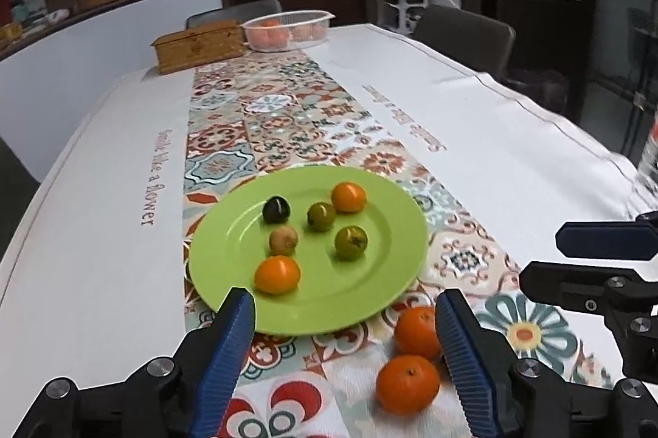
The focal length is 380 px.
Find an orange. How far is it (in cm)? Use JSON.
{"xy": [408, 383], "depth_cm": 20.3}
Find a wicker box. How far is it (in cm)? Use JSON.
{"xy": [208, 44], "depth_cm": 91.6}
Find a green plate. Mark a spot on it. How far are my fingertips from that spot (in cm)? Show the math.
Where the fingertips would meet: at (344, 297), depth ≈ 13.1 cm
Green plate: at (337, 293), depth ≈ 29.5 cm
Ahead = object depth - fingertip depth = 29.5 - 13.1 = 16.4 cm
Right of the fingertips ≈ -0.6 cm
Down from the fingertips ≈ 4.0 cm
Straight-line distance = √(ahead² + right² + down²) = √(16.4² + (-0.6)² + 4.0²) = 16.9 cm
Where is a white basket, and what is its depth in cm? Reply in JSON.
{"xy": [300, 30], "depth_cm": 93.2}
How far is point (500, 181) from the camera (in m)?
0.413
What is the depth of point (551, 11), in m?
1.954
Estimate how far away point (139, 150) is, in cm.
55.2
